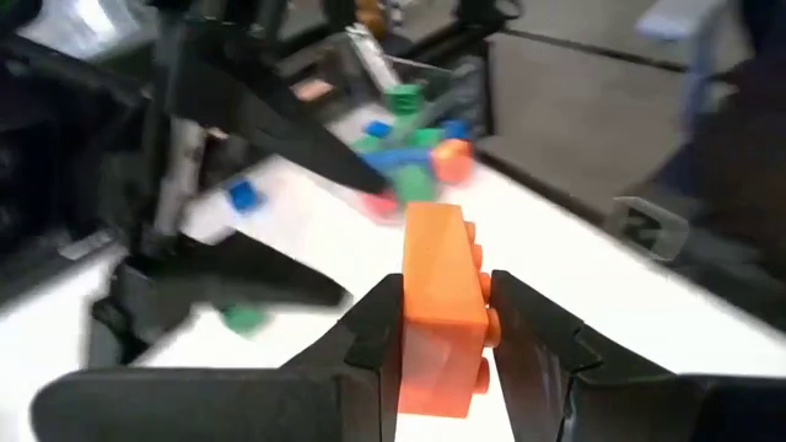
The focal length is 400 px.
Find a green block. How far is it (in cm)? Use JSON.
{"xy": [405, 96], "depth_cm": 44.7}
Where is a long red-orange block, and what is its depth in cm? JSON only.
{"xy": [451, 324], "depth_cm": 8.0}
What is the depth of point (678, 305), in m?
0.273
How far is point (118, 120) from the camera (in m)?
0.139
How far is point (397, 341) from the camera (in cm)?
8.3
